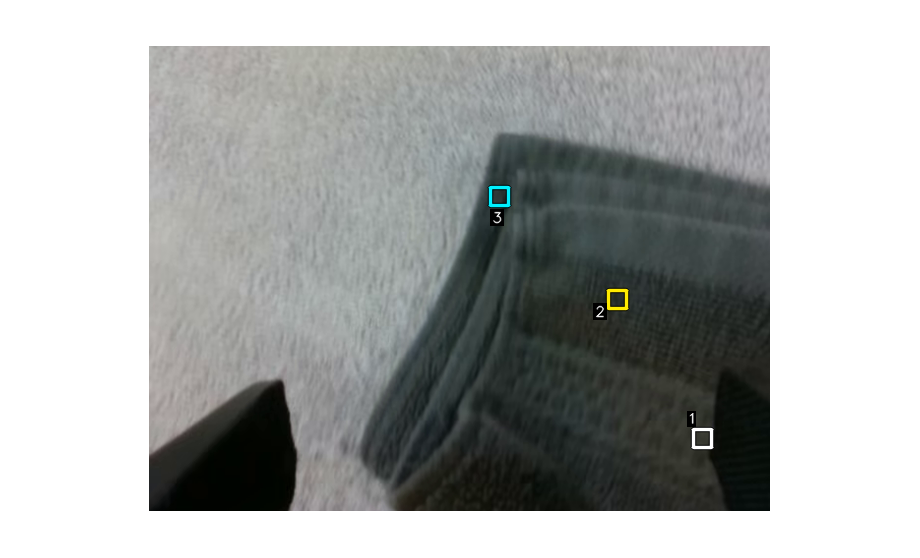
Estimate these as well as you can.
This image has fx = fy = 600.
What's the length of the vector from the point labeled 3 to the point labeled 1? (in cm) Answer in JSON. {"result_cm": 10.0}
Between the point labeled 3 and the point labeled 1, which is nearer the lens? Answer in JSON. {"result": "point labeled 1"}
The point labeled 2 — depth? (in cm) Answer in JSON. {"result_cm": 18.5}
